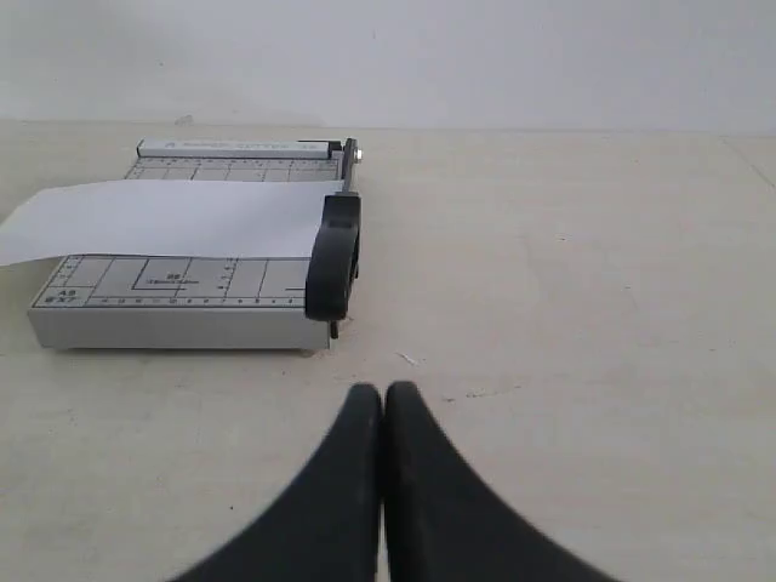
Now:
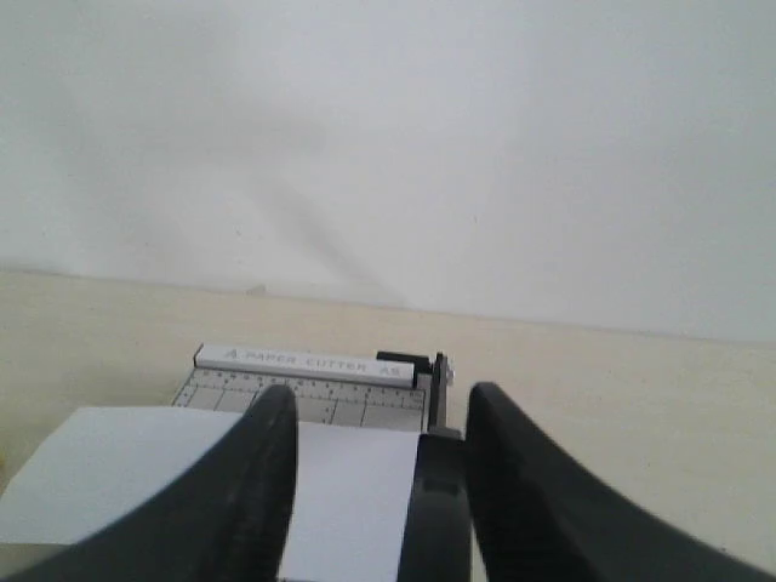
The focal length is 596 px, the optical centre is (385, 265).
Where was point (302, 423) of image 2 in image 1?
[239, 182]
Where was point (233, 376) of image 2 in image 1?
[174, 160]
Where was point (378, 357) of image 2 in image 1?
[298, 141]
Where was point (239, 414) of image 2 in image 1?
[184, 179]
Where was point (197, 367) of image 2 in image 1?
[141, 157]
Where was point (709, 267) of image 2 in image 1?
[564, 63]
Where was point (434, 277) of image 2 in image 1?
[343, 91]
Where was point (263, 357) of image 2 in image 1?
[199, 144]
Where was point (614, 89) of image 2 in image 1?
out of view
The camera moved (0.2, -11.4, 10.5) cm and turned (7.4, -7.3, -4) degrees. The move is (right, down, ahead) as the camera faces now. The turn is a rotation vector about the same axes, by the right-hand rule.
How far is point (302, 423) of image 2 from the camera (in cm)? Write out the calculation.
Same point in image 1: (239, 182)
Lens distortion: small
Without the rotation = (239, 182) rotated by (-7.4, 7.3, 4) degrees = (322, 253)
Parallax in y = 253 - 423 = -170 px
Pixels from centre = 253 - 265 = -12 px
Depth = (focal length * move down - pixels from centre * move ahead) / parallax = (596 * (-11.4) - (-12) * 10.5) / (-170) = (-6794.4 - (-126)) / (-170) = -6668.4 / (-170) = 39.2 cm
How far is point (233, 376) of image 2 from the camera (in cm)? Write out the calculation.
Same point in image 1: (174, 160)
Lens distortion: small
Without the rotation = (174, 160) rotated by (-7.4, 7.3, 4) degrees = (263, 229)
Parallax in y = 229 - 376 = -147 px
Pixels from centre = 229 - 265 = -36 px
Depth = (focal length * move down - pixels from centre * move ahead) / parallax = (596 * (-11.4) - (-36) * 10.5) / (-147) = (-6794.4 - (-378)) / (-147) = -6416.4 / (-147) = 43.6 cm
